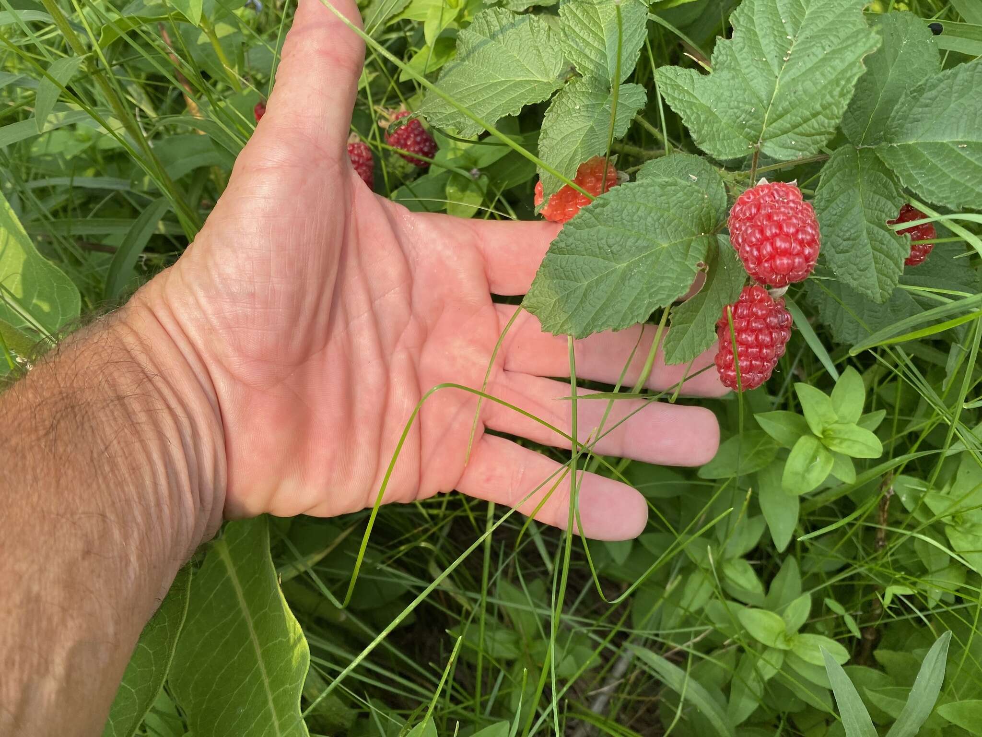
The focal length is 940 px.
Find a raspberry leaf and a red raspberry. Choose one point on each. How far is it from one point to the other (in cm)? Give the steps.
Raspberry leaf: at (623, 256), depth: about 28.7 cm
Red raspberry: at (752, 337), depth: about 29.6 cm
Offset across the image: about 4.9 cm
Depth offset = 29.6 - 28.7 = 0.9 cm
Distance = sqrt(offset across the image^2 + depth offset^2) = sqrt(4.9^2 + 0.9^2) = 5.0 cm
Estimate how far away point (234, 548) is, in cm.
36.8
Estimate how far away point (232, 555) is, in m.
0.366
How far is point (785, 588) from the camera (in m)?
0.344
